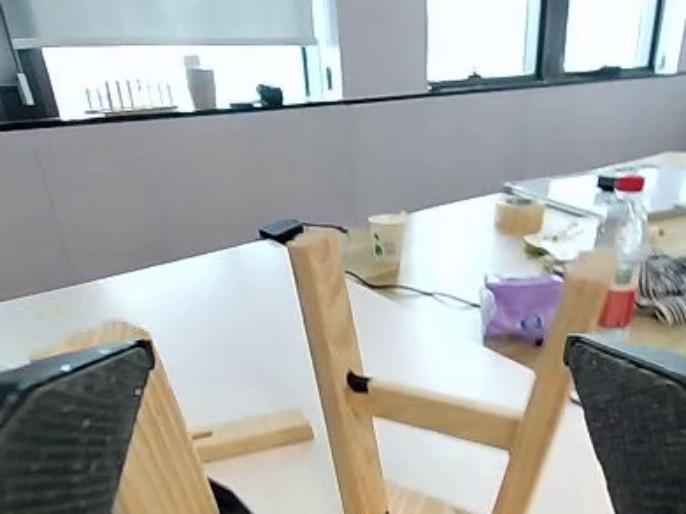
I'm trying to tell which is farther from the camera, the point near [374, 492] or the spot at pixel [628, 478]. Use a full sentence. Of the point near [374, 492] and the spot at pixel [628, 478], the more distant from the viewpoint is the point near [374, 492].
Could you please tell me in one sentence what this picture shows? A gripper's two dark jaws are near a light wooden frame with a crossbar, with a white table holding assorted items behind it and windows in the background.
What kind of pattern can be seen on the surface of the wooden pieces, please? Wood grain lines
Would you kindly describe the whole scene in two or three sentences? Light wooden parts, including two uprights joined by a crossbar, stand in front of a white tabletop, with dark gripper jaws on either side. Further back on the table are a paper cup, a roll of tape, a purple package, clear bottles and a black cable. Behind the table is a plain pale wall with bright windows above it and a few objects on the sill.
